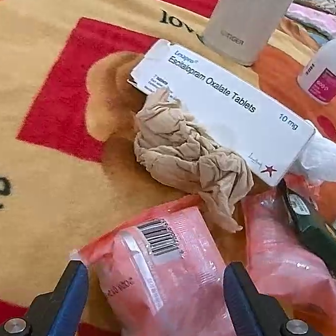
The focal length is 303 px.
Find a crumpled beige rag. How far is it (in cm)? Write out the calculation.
Location: (189, 161)
Endpoints: (137, 111), (237, 204)
Apparent size = sqrt((237 - 137)^2 + (204 - 111)^2) = 137 px
Actual size ≈ 7.2 cm
Distance from the camera = focal length * actual size / apparent size = 303 * 7.2 / 137 = 15.9 cm
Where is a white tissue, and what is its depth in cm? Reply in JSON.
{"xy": [326, 161], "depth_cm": 16.8}
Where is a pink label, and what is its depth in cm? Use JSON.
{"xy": [327, 88], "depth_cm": 28.3}
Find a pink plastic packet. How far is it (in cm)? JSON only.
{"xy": [164, 288], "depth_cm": 11.5}
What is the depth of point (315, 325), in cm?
15.7
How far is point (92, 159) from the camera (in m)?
0.167
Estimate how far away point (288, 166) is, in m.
0.153
